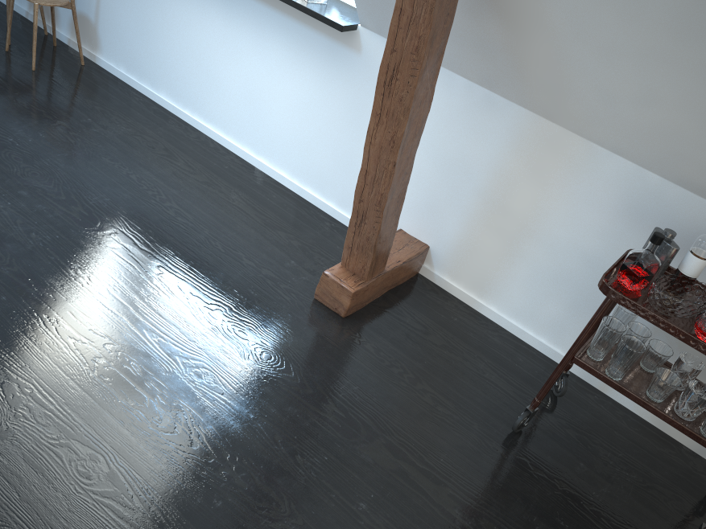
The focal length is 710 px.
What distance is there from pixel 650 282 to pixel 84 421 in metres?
1.97

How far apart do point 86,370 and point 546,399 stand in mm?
1817

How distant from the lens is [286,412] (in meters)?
2.53

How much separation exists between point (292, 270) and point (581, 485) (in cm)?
149

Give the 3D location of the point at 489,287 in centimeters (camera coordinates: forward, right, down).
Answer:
(330, 63, 11)

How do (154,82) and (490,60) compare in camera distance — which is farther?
(154,82)

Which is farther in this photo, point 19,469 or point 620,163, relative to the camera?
point 620,163

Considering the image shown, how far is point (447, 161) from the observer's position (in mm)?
3221

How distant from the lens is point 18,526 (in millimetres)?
1923

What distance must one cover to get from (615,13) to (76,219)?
2.28 meters

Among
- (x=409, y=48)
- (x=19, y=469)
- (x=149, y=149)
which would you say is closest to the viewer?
(x=19, y=469)

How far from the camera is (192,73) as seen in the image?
3998 millimetres

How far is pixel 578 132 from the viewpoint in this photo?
2.82 metres

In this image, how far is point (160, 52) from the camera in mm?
4098

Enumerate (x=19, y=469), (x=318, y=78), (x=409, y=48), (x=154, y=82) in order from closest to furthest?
(x=19, y=469), (x=409, y=48), (x=318, y=78), (x=154, y=82)

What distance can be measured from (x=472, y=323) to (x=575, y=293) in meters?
0.48

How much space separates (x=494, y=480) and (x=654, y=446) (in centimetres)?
83

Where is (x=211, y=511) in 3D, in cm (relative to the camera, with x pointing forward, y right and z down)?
(212, -43, 74)

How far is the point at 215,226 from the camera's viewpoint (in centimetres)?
336

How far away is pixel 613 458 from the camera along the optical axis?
9.17ft

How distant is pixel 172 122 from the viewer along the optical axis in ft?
13.4

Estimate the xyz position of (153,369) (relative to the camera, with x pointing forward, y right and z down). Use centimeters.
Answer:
(252, -71, 37)

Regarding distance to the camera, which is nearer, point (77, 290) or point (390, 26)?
point (390, 26)
